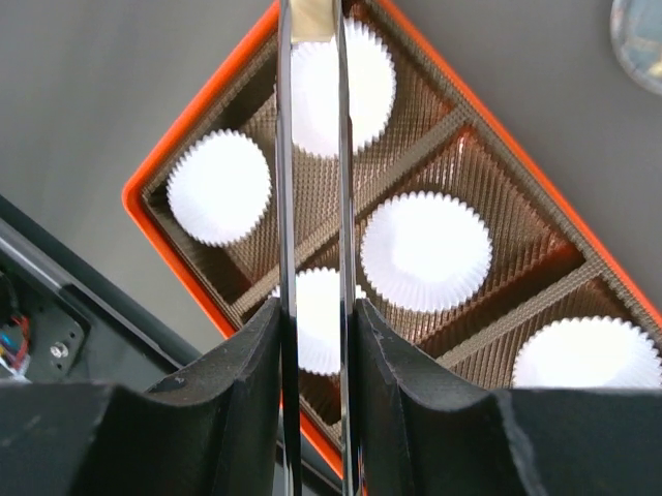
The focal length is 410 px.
Report the depth value at the spot at (260, 174). Give it in metres. Answer: Looking through the camera, the spot at (260, 174) is about 0.263 m away.
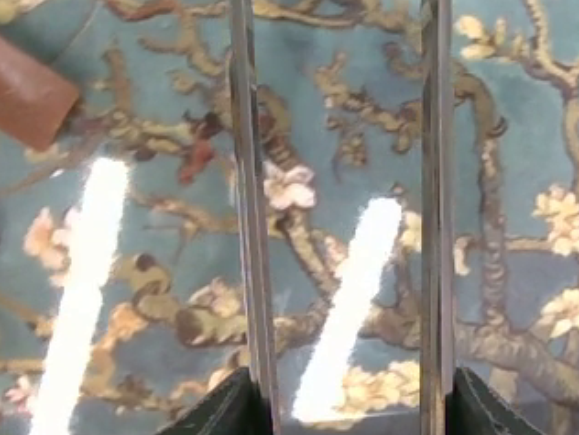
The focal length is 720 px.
Report the depth value at the spot at (222, 164). Give it in metres. Answer: Looking through the camera, the spot at (222, 164) is about 0.223 m away.
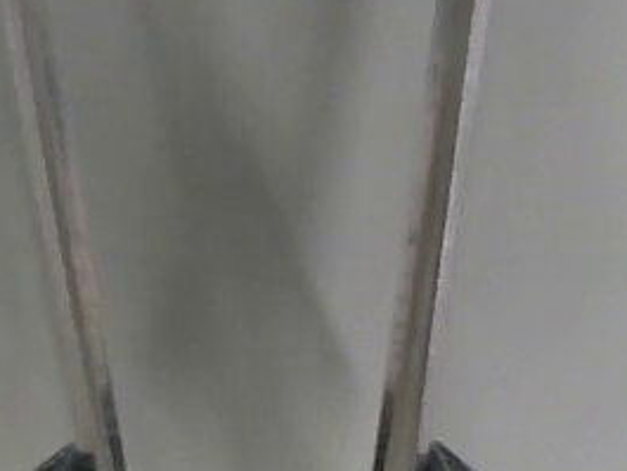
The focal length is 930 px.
Report the depth value at the spot at (613, 72). Give it in metres. Answer: Looking through the camera, the spot at (613, 72) is about 0.165 m away.
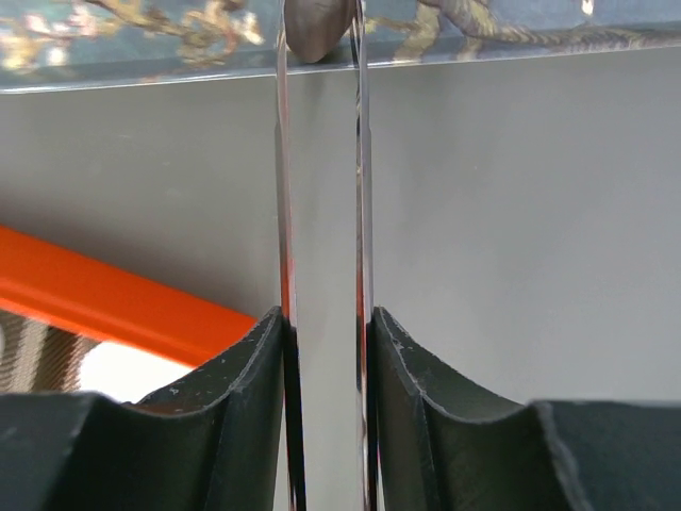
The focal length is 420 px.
Report the depth value at the spot at (90, 365). Give it in metres. Answer: Looking through the camera, the spot at (90, 365) is about 0.219 m away.
